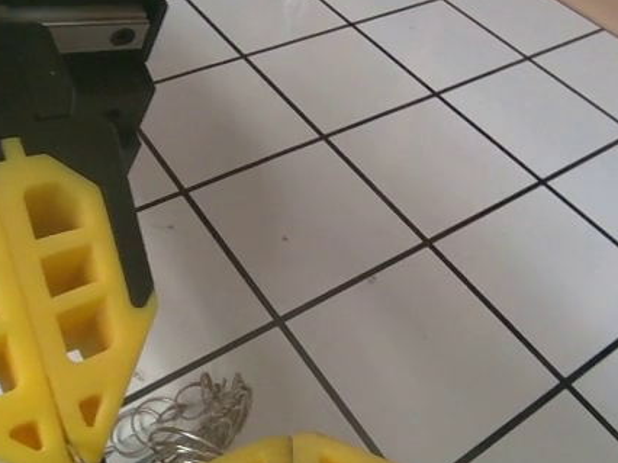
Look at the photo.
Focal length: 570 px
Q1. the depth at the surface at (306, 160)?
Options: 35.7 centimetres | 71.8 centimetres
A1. 35.7 centimetres

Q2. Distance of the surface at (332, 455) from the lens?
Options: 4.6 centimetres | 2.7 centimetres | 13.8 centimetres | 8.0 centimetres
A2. 8.0 centimetres

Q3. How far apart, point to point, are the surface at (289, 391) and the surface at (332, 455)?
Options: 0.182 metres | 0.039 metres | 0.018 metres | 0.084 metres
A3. 0.182 metres

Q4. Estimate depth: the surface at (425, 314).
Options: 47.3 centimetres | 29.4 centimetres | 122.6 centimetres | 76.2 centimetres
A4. 29.4 centimetres

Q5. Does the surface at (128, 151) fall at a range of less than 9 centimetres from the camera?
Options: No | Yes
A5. No

